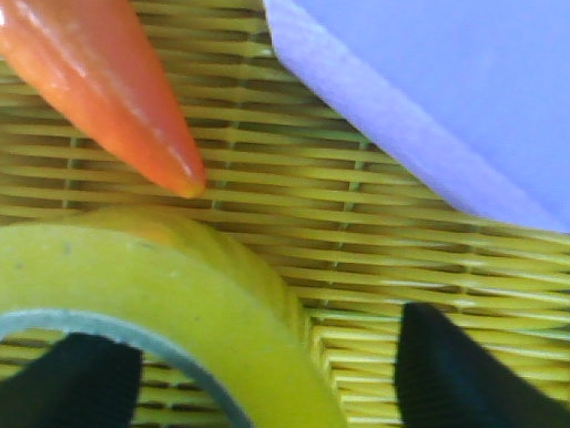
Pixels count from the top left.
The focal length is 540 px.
[request] In the actual world, pixel column 181, row 90 is how far from pixel column 376, row 193, in millimetres? Return JSON.
[reply] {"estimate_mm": 55}
[request] What's the z-distance of pixel column 181, row 90 from the camera, in millimetres? Return JSON.
[reply] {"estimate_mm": 134}
[request] How much distance separates the camera from pixel column 10, row 195, in millimetres? Return JSON.
[reply] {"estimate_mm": 138}
[request] Looking from the camera, how much further away is pixel column 257, row 228 than pixel column 62, row 327, in millimetres? Return JSON.
[reply] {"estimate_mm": 50}
[request] So how far away from us is pixel column 388, row 165 in this picture, in millimetres? Return JSON.
[reply] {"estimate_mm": 139}
